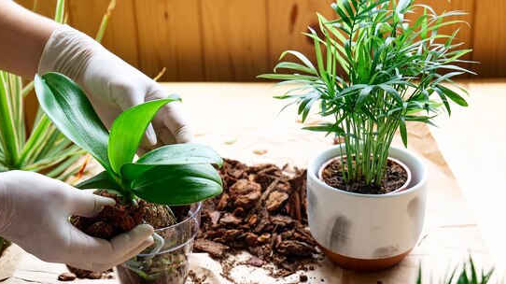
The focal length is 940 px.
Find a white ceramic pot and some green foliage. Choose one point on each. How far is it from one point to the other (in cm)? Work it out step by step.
White ceramic pot: pixel (367, 217), depth ≈ 101.1 cm
Green foliage: pixel (123, 144), depth ≈ 94.0 cm
Offset in the image plane ≈ 26.4 cm
Depth offset = 101.1 − 94.0 = 7.1 cm
Straight-line distance = √(offset in the image plane² + depth offset²) = √(26.4² + 7.1²) = 27.3 cm
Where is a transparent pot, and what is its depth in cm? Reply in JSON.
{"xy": [161, 266], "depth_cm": 100.5}
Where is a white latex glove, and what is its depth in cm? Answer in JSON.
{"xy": [43, 219], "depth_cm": 94.2}
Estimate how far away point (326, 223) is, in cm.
104.3
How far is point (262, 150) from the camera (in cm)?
131.0
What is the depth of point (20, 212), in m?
0.948
